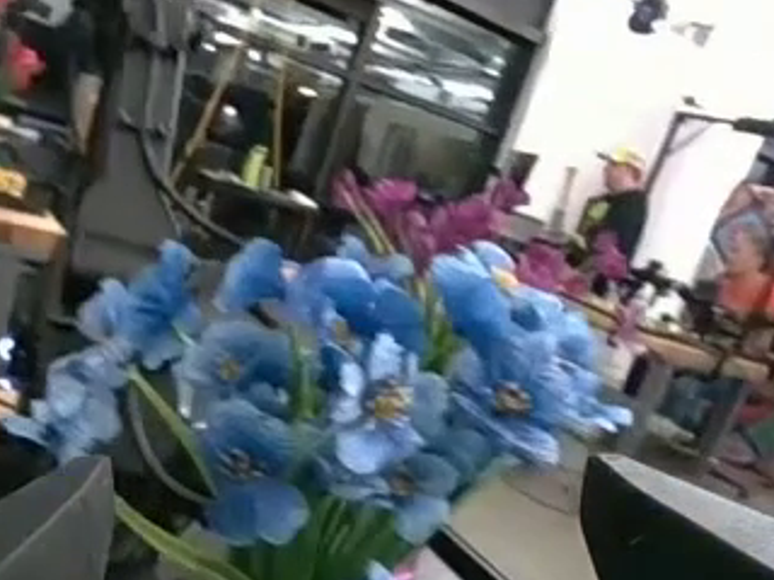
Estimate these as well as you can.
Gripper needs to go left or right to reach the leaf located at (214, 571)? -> Left, that's it.
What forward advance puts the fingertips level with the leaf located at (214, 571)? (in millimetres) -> Roughly 99 mm.
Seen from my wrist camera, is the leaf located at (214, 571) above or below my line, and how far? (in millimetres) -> Go 84 mm down.
